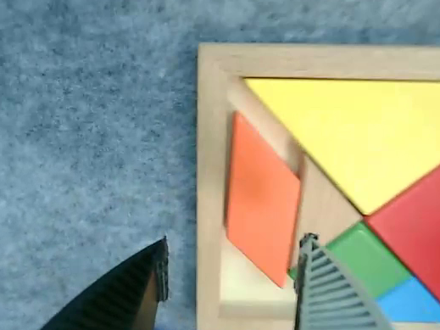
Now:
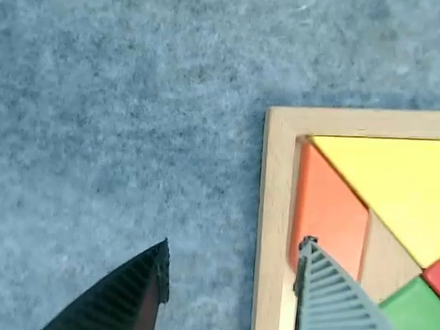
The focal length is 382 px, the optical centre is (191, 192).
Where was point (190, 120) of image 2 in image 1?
[118, 58]
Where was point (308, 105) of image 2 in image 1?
[243, 41]
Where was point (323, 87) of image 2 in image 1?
[262, 19]
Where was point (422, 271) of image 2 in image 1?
[363, 217]
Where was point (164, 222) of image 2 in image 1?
[100, 167]
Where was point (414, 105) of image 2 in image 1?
[365, 38]
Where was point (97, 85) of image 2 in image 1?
[12, 18]
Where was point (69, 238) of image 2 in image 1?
[6, 184]
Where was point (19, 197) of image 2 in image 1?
out of view
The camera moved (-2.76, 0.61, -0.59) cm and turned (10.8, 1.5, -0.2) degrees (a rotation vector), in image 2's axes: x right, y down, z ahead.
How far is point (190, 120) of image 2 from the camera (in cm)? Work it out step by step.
In image 1: (118, 58)
Lens distortion: small
Without the rotation = (118, 58) rotated by (-10.8, -1.5, 0.2) degrees = (111, 134)
Shift in x = 111 - 190 = -79 px
Pixels from centre = 111 - 191 = -80 px
Depth = (focal length * move right - pixels from centre * move ahead) / shift = (382 * (-2.76) - (-80) * (-0.59)) / (-79) = (-1054.32 - 47.2) / (-79) = -1101.52 / (-79) = 13.9 cm
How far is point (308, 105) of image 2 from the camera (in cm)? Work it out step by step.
In image 1: (243, 41)
Lens distortion: small
Without the rotation = (243, 41) rotated by (-10.8, -1.5, 0.2) degrees = (231, 120)
Shift in x = 231 - 308 = -77 px
Pixels from centre = 231 - 191 = 40 px
Depth = (focal length * move right - pixels from centre * move ahead) / shift = (382 * (-2.76) - 40 * (-0.59)) / (-77) = (-1054.32 - (-23.6)) / (-77) = -1030.72 / (-77) = 13.4 cm
